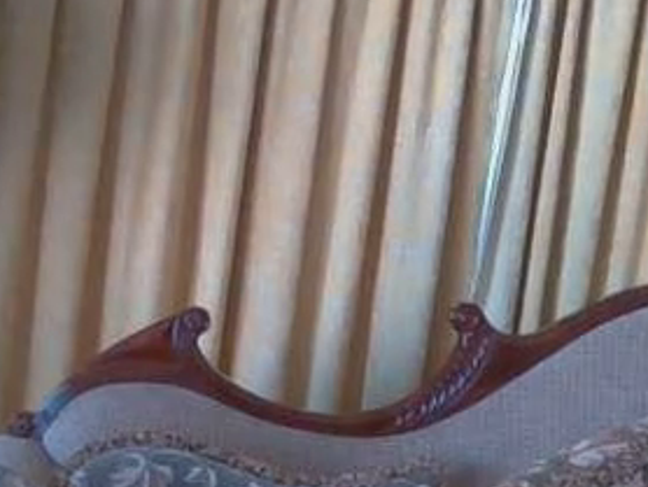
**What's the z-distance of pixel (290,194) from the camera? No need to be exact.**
That's 2.4 m.

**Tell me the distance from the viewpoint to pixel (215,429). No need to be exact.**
It's roughly 1.8 m from the lens.

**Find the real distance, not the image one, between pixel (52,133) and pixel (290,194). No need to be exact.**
Somewhere around 0.6 m.

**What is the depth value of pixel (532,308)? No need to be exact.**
It's 2.5 m away.

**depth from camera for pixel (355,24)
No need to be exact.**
Looks like 2.4 m.

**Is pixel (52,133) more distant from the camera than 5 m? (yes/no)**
no

